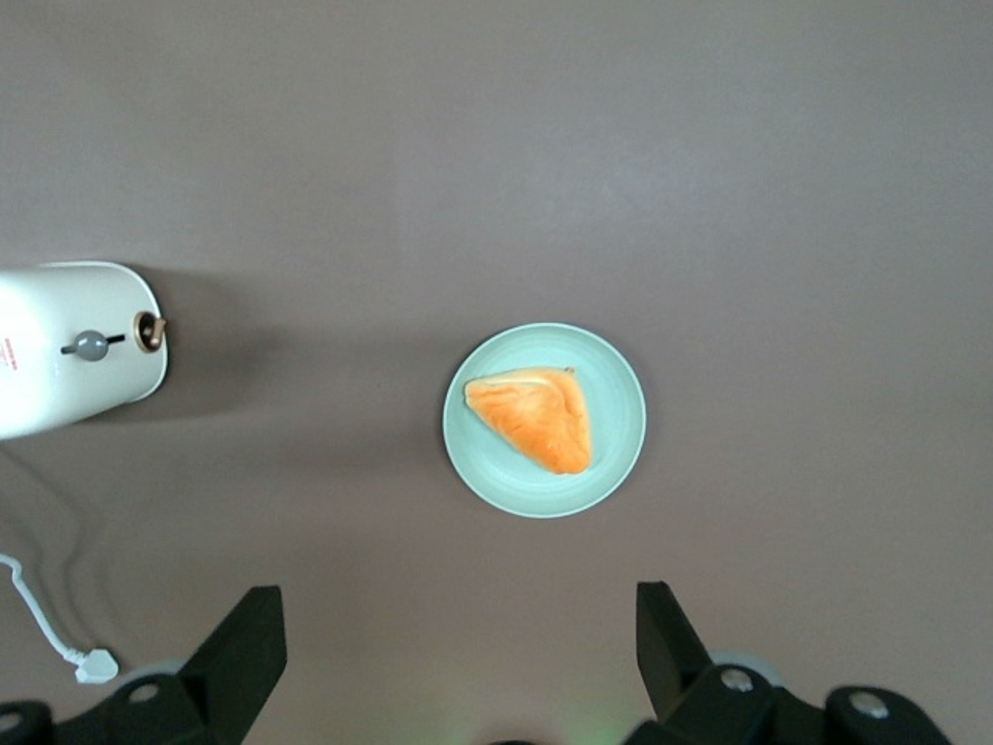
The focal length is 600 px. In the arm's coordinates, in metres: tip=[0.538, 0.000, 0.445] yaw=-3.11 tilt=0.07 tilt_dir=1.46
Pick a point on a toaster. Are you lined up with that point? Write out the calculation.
Toaster: at (72, 351)
Where the gripper would land: (499, 340)
Gap right in the image: about -0.323 m
Gap up in the image: about 0.018 m
Image right, in the arm's axes = (cos(yaw), sin(yaw)) = (cos(-3.11), sin(-3.11)) = (-1.000, -0.032)
Image up, in the arm's axes = (-sin(yaw), cos(yaw)) = (0.032, -1.000)
Move = gap right * image right + gap up * image up = -0.323 * (-1.000, -0.032) + 0.018 * (0.032, -1.000) = (0.324, -0.008) m
Target = tip + move = (0.538, 0.000) + (0.324, -0.008) = (0.862, -0.008) m
Length of the move = sqrt(0.324^2 + (-0.008)^2) = 0.324 m
Lined up (within 0.02 m)? 0.324 >= 0.02, so no
